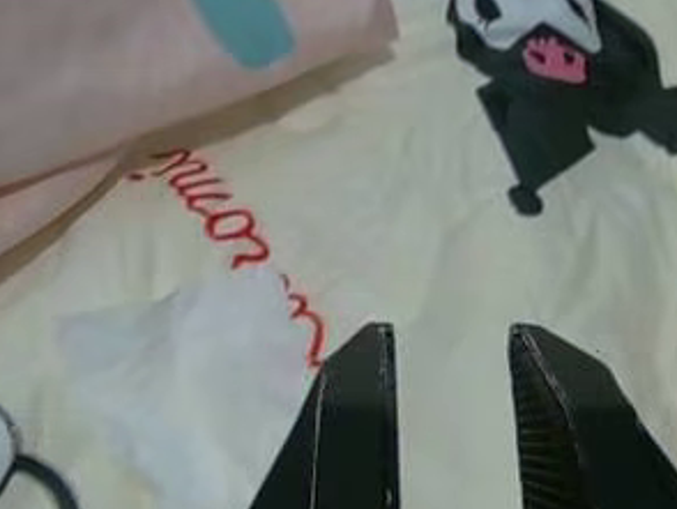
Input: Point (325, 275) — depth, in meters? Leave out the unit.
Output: 0.401
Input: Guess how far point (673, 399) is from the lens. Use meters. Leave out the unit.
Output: 0.409
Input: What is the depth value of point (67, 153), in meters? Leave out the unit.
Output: 0.363
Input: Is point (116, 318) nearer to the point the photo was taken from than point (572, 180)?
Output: yes
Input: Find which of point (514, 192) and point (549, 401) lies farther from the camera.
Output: point (514, 192)
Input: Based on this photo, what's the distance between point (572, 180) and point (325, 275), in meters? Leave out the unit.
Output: 0.138
